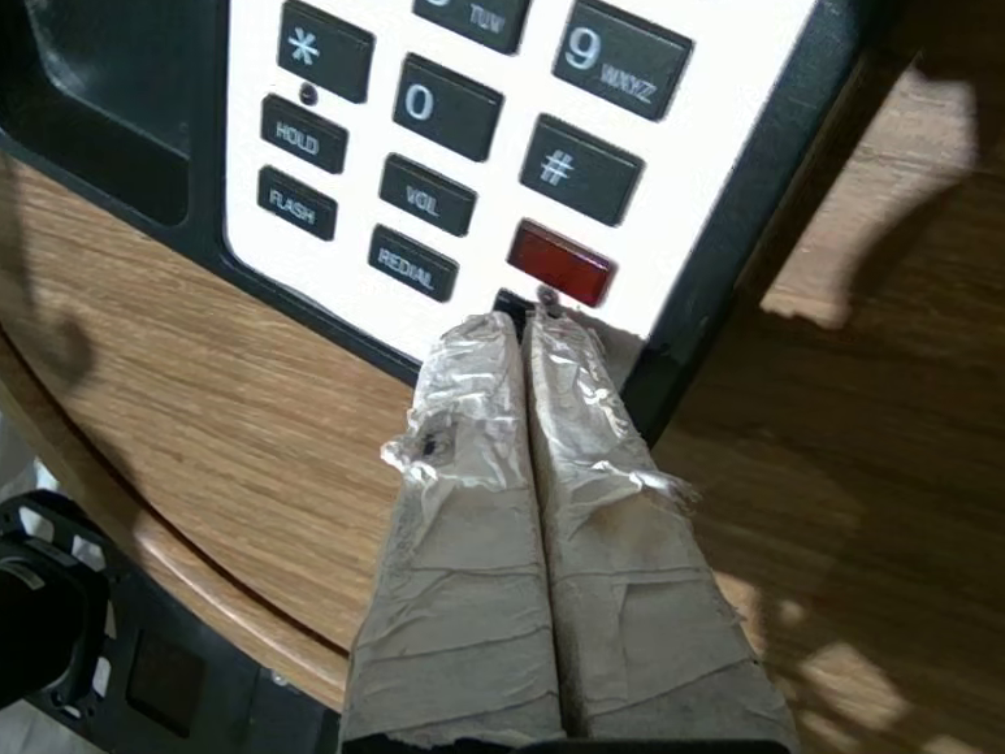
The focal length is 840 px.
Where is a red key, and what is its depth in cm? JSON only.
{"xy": [562, 260], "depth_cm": 11.3}
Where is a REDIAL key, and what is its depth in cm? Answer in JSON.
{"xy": [415, 264], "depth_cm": 12.6}
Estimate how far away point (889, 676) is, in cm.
15.6
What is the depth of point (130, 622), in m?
0.516
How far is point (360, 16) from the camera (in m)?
0.108
